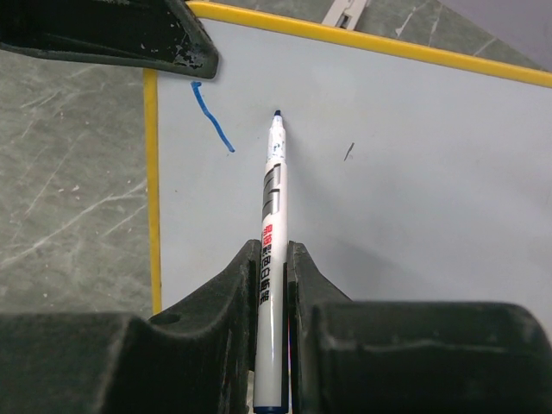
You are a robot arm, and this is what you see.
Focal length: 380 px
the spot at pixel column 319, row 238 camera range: 9.3 inches
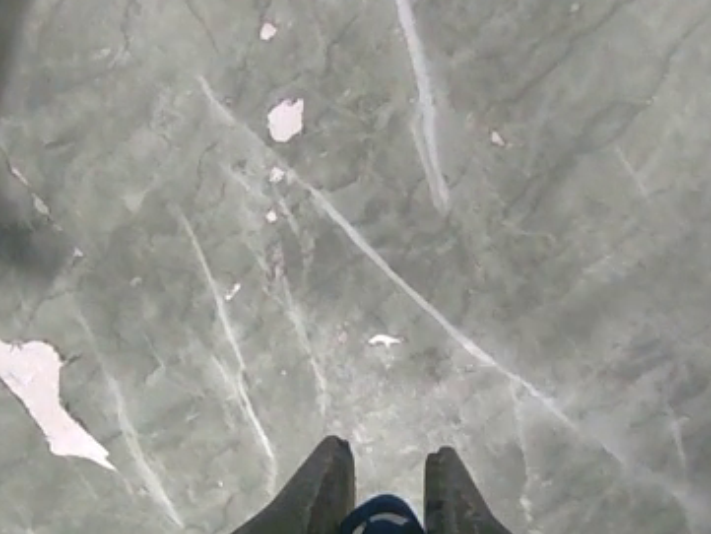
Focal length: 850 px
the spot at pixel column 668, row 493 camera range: 6.9 inches
